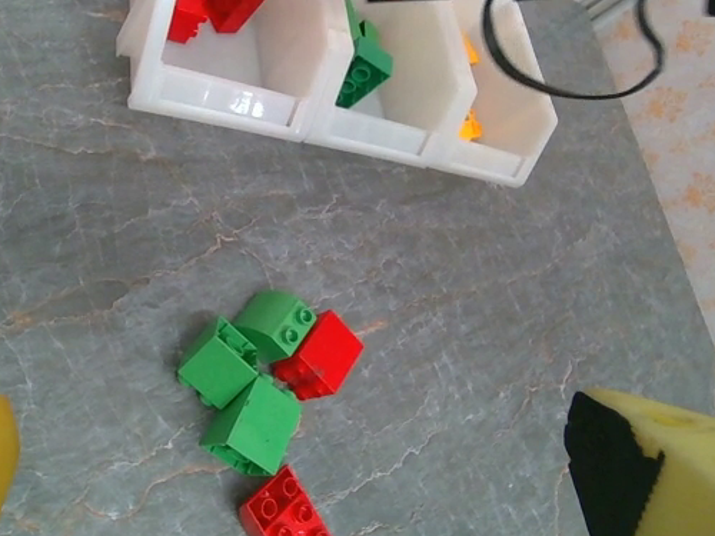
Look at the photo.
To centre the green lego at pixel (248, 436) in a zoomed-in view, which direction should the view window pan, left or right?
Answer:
Left
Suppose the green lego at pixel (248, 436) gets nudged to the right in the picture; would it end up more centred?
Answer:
Yes
